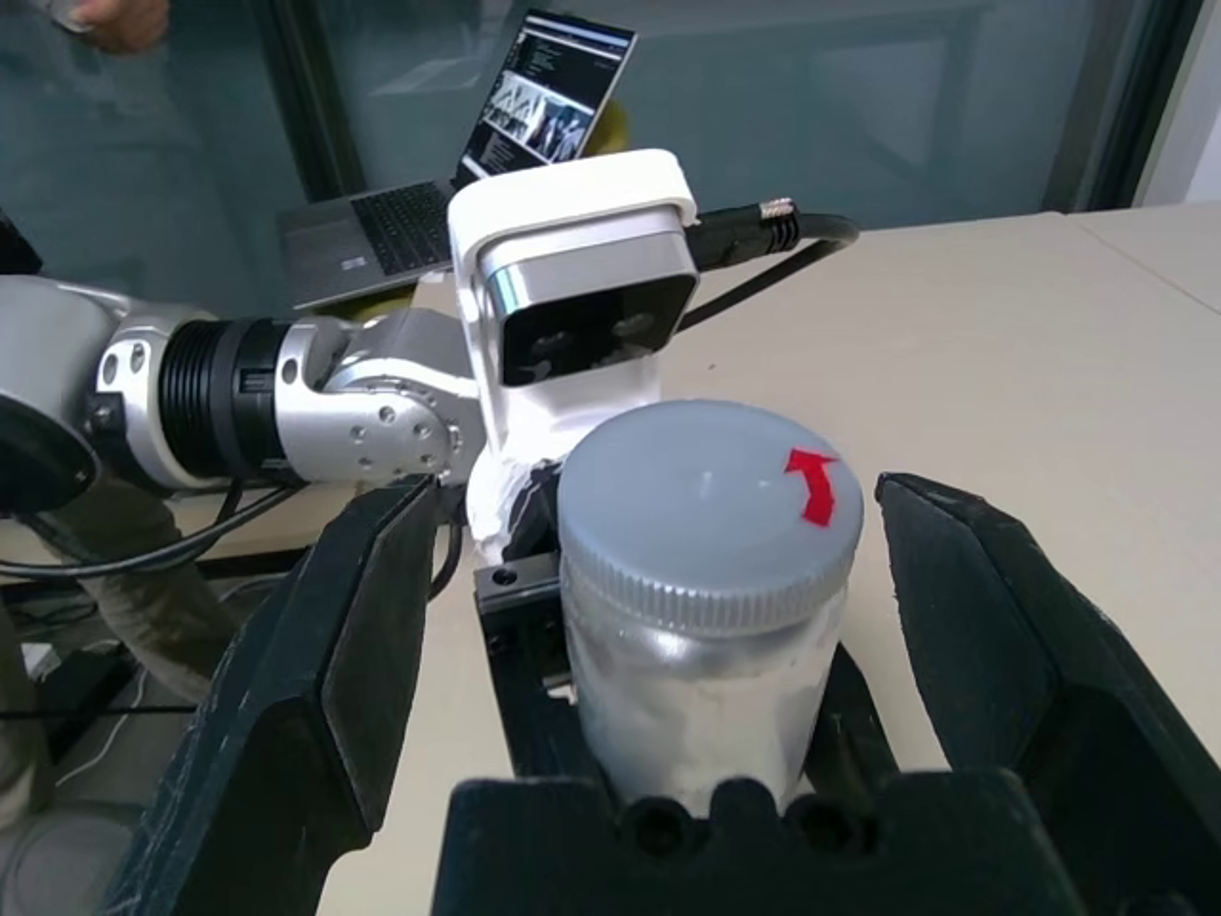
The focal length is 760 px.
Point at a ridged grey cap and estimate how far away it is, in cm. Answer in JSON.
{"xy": [710, 516], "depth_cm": 10.4}
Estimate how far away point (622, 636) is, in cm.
10.2
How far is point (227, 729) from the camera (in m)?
0.070
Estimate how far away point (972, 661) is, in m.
0.092
